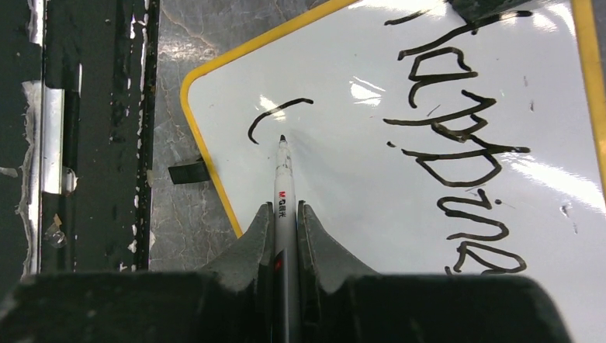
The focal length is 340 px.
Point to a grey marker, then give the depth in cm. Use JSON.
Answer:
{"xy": [282, 180], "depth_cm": 16.2}

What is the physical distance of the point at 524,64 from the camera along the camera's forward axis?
0.150 metres

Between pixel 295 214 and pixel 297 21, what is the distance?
0.104 m

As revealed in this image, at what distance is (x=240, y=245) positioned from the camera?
9.5cm

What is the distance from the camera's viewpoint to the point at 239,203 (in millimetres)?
232

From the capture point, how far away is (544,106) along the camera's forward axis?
0.153 m

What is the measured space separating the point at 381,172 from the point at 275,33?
96 millimetres

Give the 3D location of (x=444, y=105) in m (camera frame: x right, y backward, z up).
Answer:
(0.069, -0.166, 0.032)

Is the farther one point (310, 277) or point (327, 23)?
point (327, 23)

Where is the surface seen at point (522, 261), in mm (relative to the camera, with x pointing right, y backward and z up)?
(114, -176, -46)

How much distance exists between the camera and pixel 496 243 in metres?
0.178

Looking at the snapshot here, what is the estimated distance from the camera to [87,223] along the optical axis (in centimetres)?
22.6

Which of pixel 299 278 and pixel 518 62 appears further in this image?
pixel 518 62

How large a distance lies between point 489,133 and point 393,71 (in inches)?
2.15

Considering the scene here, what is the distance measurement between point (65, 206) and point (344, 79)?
0.660 feet

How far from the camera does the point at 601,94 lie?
0.475 ft

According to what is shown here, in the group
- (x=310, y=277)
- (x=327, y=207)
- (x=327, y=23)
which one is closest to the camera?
(x=310, y=277)

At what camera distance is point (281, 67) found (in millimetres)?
189

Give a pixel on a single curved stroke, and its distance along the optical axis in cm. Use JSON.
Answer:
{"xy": [258, 119], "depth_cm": 20.4}
